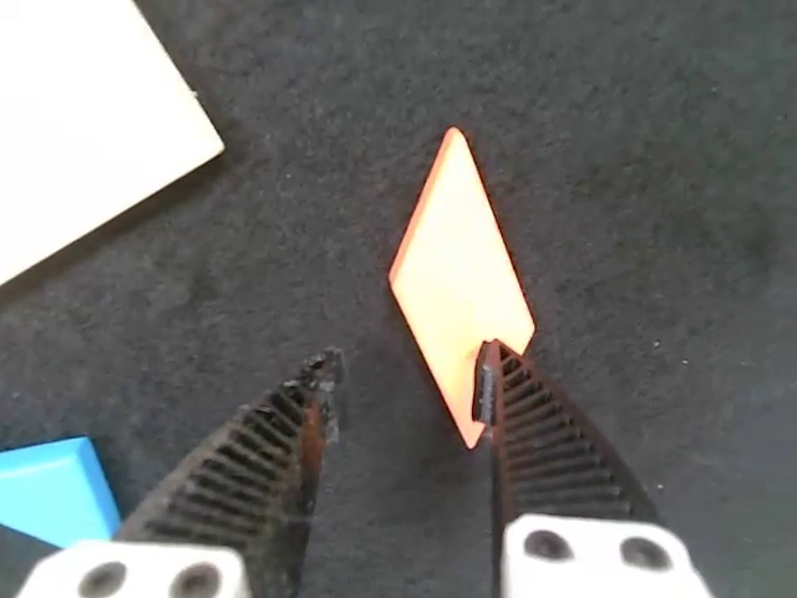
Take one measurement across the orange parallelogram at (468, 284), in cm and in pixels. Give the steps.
Real span ≈ 2.9 cm
Edges: (401, 310), (513, 268)
Span in the image = √((513 - 401)² + (310 - 268)²) = 120 px
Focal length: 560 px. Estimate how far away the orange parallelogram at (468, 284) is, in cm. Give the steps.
Distance from the camera = focal length × real span / span in the image = 560 × 2.9 / 120 = 13.5 cm
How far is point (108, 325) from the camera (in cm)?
12.4
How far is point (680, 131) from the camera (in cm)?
13.1
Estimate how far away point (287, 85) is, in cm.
11.2
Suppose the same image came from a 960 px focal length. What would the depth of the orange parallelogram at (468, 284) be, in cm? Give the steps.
Distance from the camera = focal length × real span / span in the image = 960 × 2.9 / 120 = 23.2 cm
